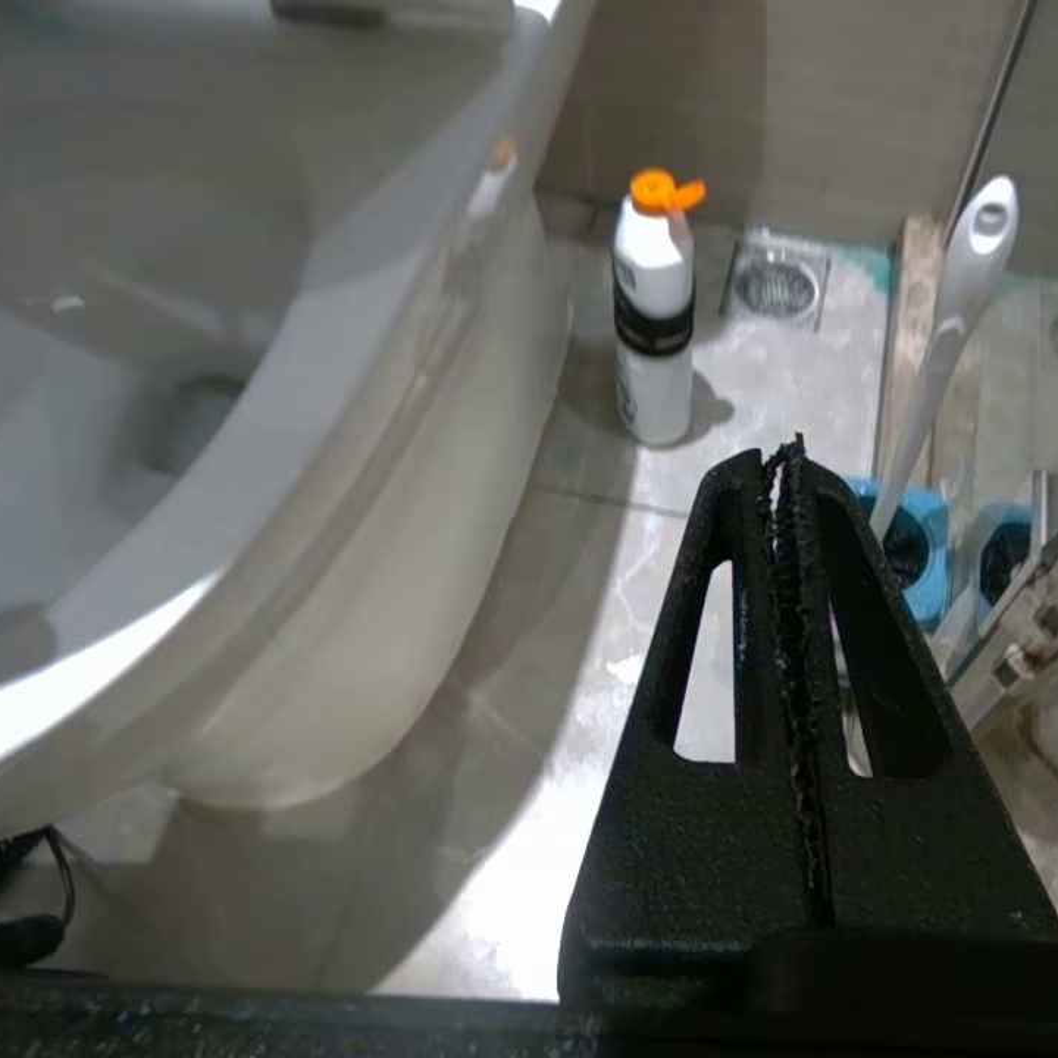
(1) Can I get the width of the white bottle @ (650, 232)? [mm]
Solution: ~58 mm
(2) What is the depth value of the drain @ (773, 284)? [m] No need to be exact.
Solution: ~0.94 m
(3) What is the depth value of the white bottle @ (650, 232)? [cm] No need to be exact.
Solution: ~65 cm
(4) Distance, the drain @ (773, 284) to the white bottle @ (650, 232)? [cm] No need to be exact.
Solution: ~32 cm
